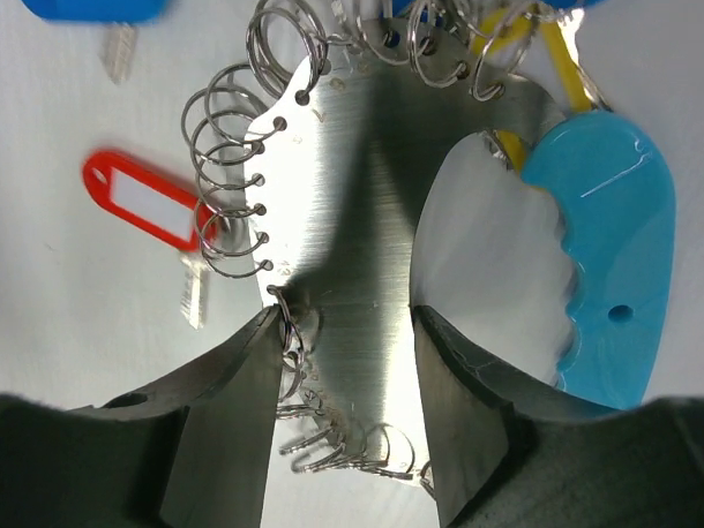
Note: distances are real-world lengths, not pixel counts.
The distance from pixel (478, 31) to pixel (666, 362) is 11.7 centimeters.
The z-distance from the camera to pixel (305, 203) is 13.7 centimeters.
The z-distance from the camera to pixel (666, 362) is 14.1 centimeters.
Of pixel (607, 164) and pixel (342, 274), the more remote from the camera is pixel (342, 274).
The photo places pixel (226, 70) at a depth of 12.5 centimeters.
